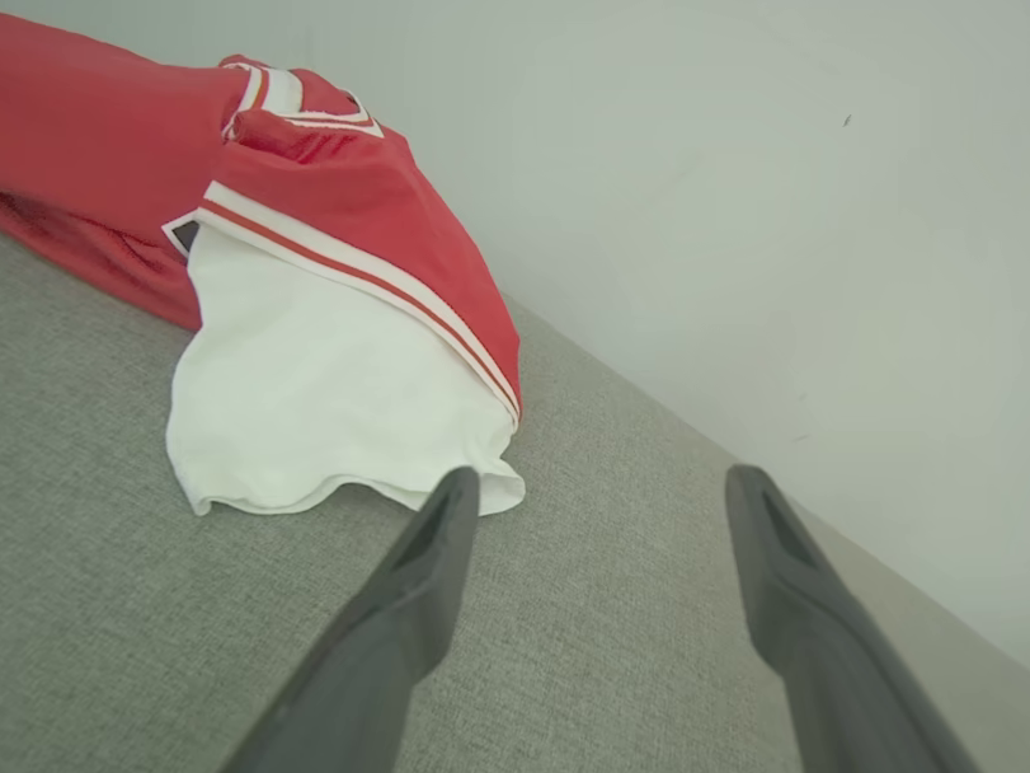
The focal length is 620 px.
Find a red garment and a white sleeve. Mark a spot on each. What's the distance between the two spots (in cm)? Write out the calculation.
Red garment: at (94, 145), depth ≈ 21.5 cm
White sleeve: at (325, 396), depth ≈ 22.9 cm
Offset across the image ≈ 12.4 cm
Depth offset = 22.9 - 21.5 = 1.4 cm
Straight-line distance = sqrt(offset across the image^2 + depth offset^2) = sqrt(12.4^2 + 1.4^2) = 12.5 cm
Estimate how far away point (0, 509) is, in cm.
16.0
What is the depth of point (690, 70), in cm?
50.4
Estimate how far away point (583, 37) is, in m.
0.498
